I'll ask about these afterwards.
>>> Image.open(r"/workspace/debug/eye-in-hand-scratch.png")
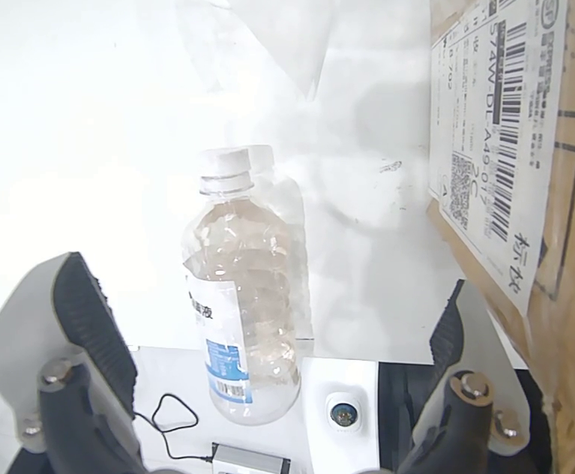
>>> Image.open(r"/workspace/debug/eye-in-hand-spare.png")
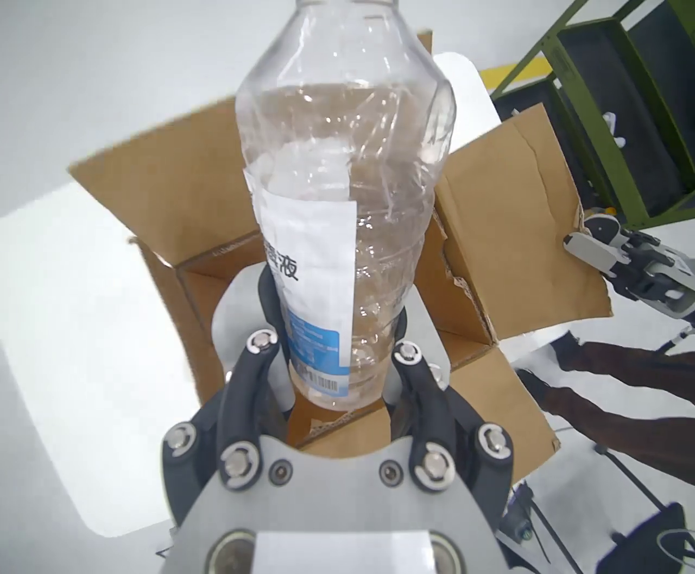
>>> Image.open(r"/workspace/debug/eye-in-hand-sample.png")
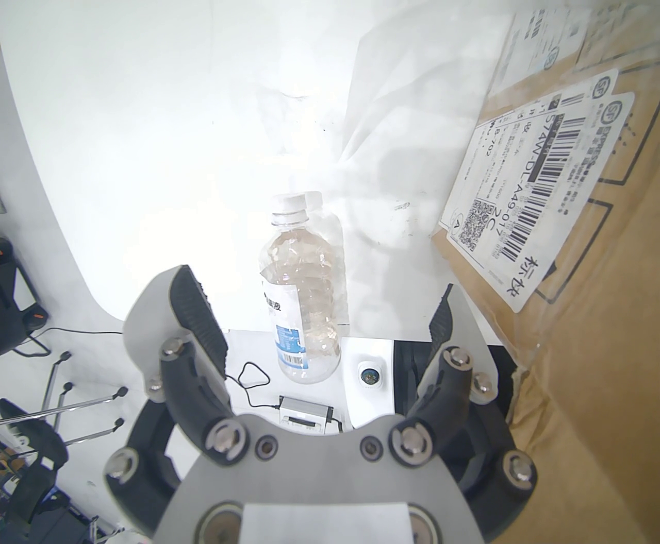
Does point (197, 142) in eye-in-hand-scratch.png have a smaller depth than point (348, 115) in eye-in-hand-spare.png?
No
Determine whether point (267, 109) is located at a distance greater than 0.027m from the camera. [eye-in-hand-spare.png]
Yes
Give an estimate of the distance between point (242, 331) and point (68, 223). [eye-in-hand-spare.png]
Roughly 0.543m
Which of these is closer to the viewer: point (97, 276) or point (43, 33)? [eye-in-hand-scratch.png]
Point (43, 33)
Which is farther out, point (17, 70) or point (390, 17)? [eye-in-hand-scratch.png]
Point (17, 70)
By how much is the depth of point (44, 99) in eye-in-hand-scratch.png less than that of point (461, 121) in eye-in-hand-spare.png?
0.237m
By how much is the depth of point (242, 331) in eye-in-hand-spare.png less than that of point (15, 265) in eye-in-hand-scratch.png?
0.200m
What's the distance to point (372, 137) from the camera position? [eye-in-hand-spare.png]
Roughly 0.062m
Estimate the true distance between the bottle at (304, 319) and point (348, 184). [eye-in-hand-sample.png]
Roughly 0.126m
